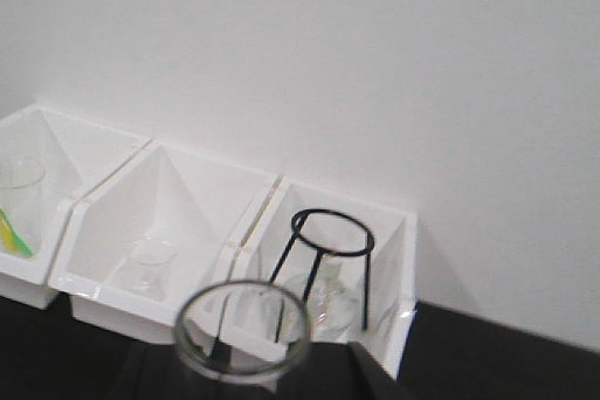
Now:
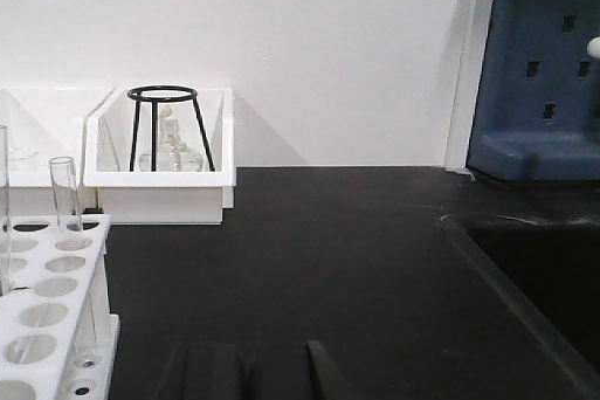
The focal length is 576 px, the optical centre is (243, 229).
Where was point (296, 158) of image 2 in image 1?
[469, 306]
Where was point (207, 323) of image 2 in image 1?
out of view
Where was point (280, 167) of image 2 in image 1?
[445, 312]
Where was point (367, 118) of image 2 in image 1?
[579, 293]
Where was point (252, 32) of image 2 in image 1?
[466, 160]
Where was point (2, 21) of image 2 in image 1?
[180, 76]
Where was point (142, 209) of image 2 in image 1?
hidden
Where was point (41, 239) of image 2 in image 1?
out of view
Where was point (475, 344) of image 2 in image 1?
out of view
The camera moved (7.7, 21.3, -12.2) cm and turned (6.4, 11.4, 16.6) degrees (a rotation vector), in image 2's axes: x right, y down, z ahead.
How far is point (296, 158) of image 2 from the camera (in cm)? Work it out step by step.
Same point in image 1: (469, 306)
Lens distortion: small
Without the rotation = (469, 306) rotated by (-6.4, -11.4, -16.6) degrees = (369, 316)
Disparity in y = 316 - 158 = 158 px
Pixels from centre = 316 - 229 = 87 px
Depth = (focal length * move down - pixels from centre * move ahead) / disparity = (576 * 21.3 - 87 * (-12.2)) / 158 = (12268.8 - (-1061.4)) / 158 = 13330.2 / 158 = 84.4 cm
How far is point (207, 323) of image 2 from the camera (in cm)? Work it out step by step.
Same point in image 1: out of view, so can't triangulate
Depth by eye: about 46.4 cm
